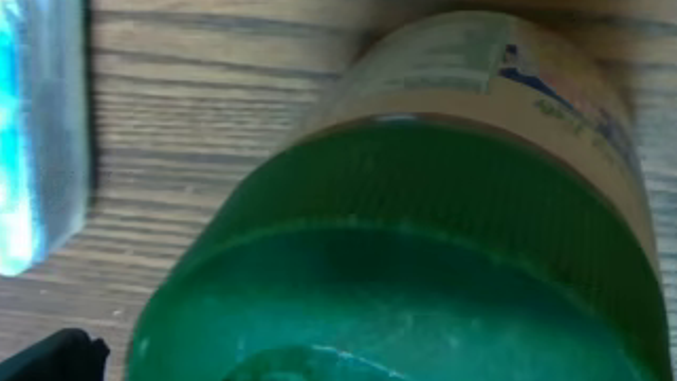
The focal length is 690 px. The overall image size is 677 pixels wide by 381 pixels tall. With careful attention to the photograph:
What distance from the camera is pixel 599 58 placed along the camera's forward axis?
133 millimetres

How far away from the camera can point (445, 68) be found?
0.10m

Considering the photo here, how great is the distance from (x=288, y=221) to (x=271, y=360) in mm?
18

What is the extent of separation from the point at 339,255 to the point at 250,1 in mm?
95

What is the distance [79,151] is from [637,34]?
13.2cm

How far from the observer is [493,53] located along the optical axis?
10.7 centimetres

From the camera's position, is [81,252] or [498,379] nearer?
[498,379]

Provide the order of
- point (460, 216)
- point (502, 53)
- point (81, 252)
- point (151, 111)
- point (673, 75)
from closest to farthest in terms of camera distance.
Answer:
point (460, 216), point (502, 53), point (673, 75), point (151, 111), point (81, 252)

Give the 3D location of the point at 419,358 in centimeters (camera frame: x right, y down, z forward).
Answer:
(0.9, 1.8, 7.6)

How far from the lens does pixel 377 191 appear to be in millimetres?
72

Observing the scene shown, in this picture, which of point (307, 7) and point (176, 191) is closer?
point (307, 7)

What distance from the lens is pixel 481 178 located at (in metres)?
0.07

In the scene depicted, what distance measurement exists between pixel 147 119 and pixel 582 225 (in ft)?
0.41

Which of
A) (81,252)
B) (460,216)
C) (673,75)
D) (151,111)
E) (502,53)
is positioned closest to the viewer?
(460,216)

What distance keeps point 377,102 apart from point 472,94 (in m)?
0.01

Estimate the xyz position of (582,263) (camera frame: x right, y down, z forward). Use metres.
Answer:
(0.026, 0.008, 0.070)

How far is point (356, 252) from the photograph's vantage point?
0.07 m

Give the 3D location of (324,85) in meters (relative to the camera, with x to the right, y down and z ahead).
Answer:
(-0.003, -0.024, 0.155)

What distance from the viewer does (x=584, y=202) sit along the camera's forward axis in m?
0.08

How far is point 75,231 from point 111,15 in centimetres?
5.7

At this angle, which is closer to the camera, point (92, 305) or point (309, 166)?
point (309, 166)

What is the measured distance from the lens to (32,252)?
172 millimetres

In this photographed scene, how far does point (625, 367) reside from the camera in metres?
0.07
